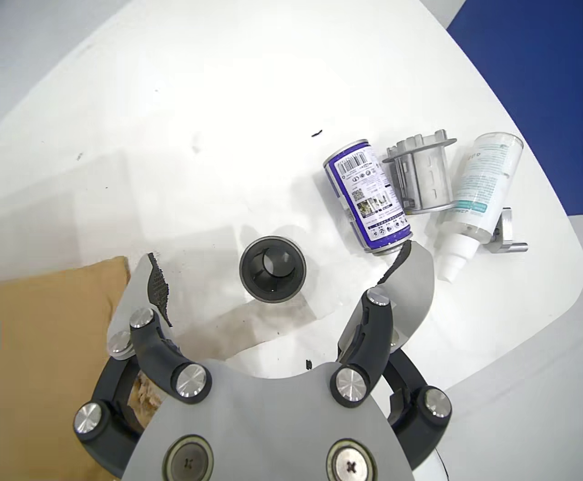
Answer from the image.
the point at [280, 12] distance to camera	23.6cm
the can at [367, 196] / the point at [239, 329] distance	18.8cm
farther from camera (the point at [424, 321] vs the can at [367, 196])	the point at [424, 321]
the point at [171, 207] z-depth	25.2cm
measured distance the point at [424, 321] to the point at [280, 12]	37.2cm
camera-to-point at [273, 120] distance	23.7cm
